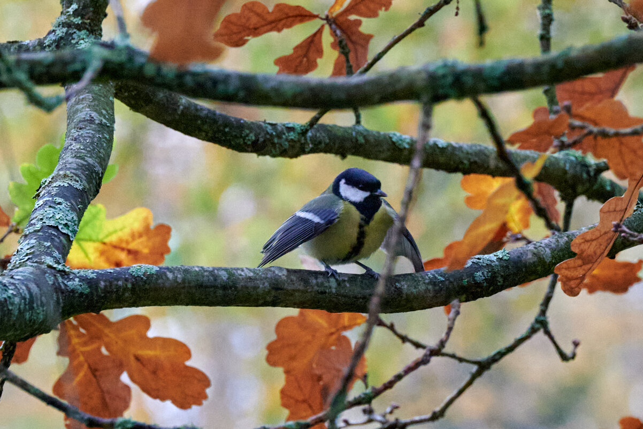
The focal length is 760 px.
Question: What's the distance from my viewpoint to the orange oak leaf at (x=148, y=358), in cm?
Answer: about 47.7 cm

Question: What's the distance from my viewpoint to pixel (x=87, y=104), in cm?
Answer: about 53.9 cm

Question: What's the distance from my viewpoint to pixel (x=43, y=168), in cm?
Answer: about 53.3 cm

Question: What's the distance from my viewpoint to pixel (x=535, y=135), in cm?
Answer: about 53.6 cm

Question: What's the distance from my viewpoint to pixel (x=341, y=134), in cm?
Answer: about 61.3 cm

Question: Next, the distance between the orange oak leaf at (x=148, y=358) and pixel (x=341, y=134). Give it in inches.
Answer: about 9.5 in

